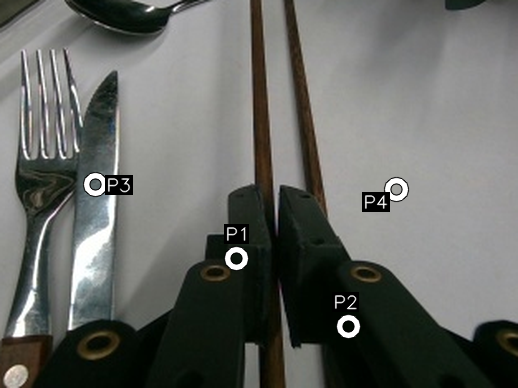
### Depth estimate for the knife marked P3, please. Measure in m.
0.128 meters.

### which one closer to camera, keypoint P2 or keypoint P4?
Keypoint P2.

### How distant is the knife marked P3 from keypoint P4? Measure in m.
0.124 meters.

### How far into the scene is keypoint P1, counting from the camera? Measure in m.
0.078 meters.

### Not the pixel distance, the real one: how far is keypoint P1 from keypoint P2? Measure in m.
0.026 meters.

